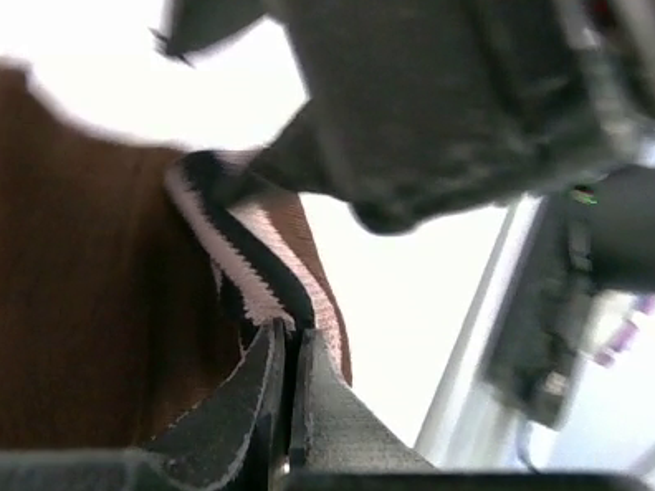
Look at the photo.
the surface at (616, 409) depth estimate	15.6 inches
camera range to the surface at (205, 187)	6.0 inches
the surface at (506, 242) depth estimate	11.7 inches
